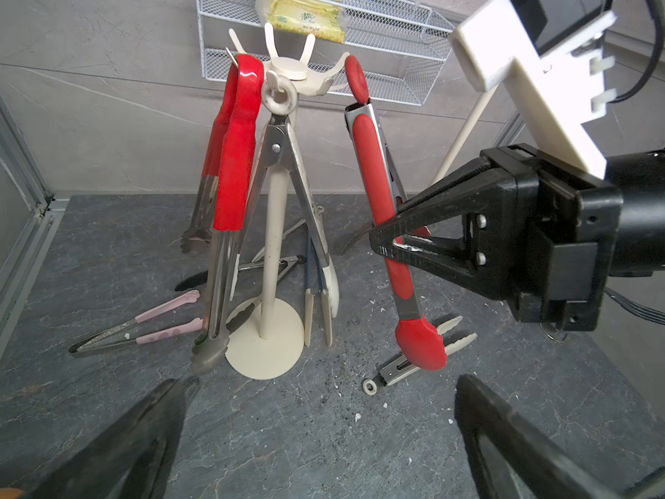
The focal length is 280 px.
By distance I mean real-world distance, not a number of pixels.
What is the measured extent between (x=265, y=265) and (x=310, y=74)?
0.682 ft

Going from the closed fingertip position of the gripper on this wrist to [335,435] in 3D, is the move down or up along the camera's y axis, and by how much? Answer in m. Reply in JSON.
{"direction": "down", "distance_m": 0.208}

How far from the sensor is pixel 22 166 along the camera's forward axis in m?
0.50

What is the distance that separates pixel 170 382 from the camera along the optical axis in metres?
0.09

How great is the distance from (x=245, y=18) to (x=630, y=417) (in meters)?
0.94

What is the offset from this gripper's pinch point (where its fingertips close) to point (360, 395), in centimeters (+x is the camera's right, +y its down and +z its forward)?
(4.8, 17.4, 36.8)

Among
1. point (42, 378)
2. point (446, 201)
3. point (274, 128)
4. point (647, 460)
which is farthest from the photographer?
point (647, 460)

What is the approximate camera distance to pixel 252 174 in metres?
0.21

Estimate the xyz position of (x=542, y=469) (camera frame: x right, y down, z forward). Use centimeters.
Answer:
(4.5, 4.5, 6.5)

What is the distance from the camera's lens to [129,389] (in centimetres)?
38.5

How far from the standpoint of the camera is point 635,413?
58.4 cm

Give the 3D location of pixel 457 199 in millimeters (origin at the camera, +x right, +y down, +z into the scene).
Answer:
(65, -25, 149)

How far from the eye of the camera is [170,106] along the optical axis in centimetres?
53.5

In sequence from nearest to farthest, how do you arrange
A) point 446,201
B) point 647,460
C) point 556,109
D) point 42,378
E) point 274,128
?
point 556,109 → point 446,201 → point 274,128 → point 42,378 → point 647,460

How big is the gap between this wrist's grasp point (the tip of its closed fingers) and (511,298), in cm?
11.7

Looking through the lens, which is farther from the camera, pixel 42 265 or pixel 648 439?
pixel 648 439

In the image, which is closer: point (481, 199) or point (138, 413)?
point (138, 413)

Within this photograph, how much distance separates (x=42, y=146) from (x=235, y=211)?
59.5 centimetres

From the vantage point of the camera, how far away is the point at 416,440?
44.6 cm

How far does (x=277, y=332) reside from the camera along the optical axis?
48.9 cm

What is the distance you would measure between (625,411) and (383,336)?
19.39 inches

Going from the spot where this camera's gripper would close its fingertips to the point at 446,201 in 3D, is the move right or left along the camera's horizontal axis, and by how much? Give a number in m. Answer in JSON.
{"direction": "right", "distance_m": 0.066}

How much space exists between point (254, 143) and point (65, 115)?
0.56m

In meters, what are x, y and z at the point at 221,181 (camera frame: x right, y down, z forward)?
(-0.084, -0.049, 0.205)

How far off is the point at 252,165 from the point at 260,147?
0.02m

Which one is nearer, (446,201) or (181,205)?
(446,201)

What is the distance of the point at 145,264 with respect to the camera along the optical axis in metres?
0.51
